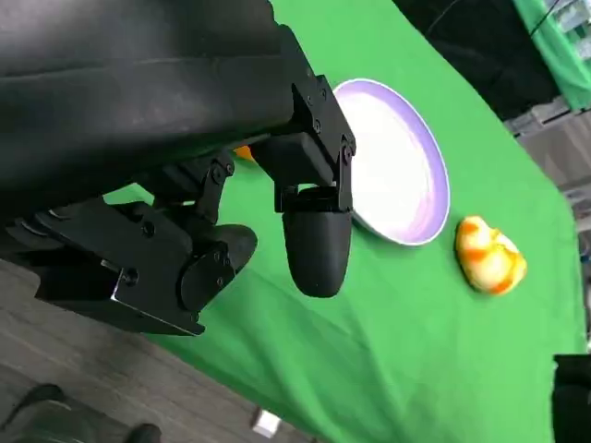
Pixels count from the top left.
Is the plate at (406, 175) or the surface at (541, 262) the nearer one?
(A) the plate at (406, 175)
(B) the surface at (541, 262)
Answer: A
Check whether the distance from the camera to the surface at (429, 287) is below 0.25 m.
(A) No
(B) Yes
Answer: A
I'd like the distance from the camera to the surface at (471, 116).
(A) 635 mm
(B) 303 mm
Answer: A
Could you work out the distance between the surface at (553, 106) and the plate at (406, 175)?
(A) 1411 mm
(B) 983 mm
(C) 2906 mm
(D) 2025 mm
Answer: B
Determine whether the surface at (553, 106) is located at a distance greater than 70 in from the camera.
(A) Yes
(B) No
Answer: B
